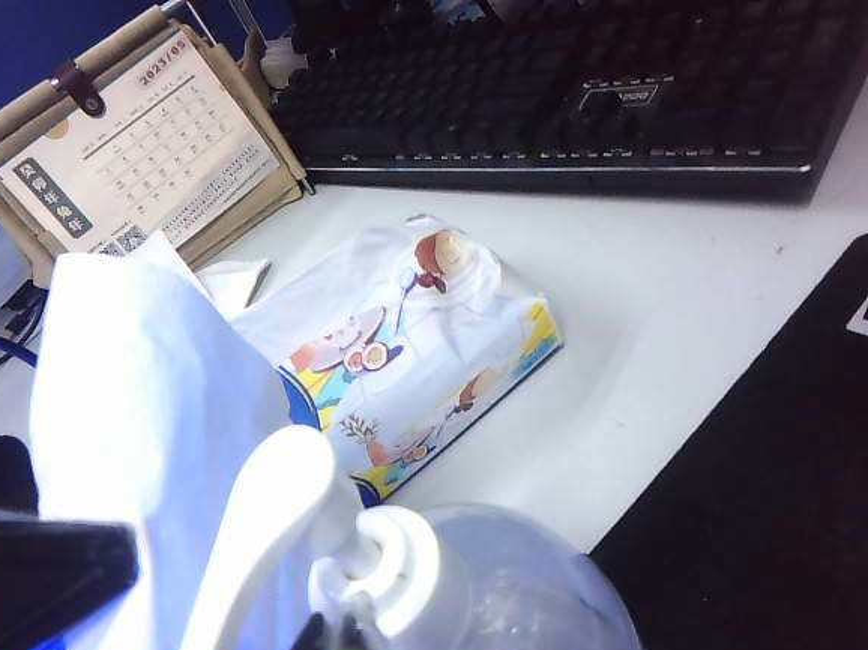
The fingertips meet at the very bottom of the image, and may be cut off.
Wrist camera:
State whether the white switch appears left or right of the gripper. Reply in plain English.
I'm going with left.
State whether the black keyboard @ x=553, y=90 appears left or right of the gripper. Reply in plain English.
I'm going with right.
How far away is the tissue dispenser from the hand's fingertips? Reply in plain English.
The fingertips are 191 mm from the tissue dispenser.
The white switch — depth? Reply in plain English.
Its depth is about 103 mm.
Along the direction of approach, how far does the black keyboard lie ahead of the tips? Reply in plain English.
360 mm more.
